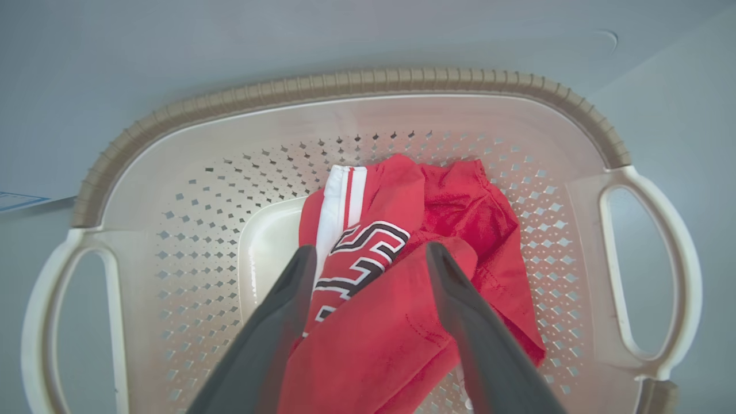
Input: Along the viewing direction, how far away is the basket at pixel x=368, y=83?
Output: From the lens, the basket at pixel x=368, y=83 is about 13.3 cm away.
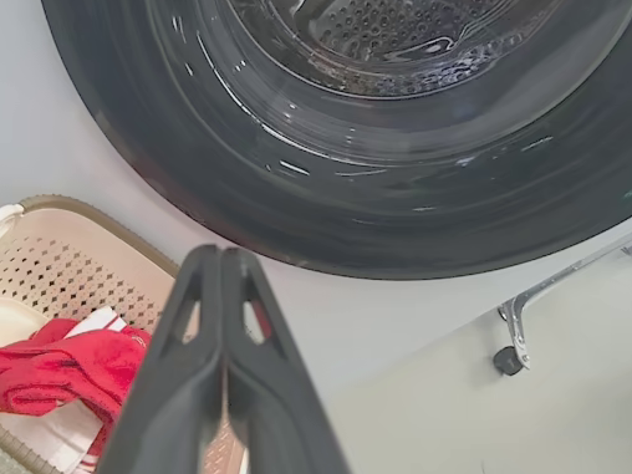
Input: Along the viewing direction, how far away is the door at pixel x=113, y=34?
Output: From the lens, the door at pixel x=113, y=34 is about 37.4 cm away.
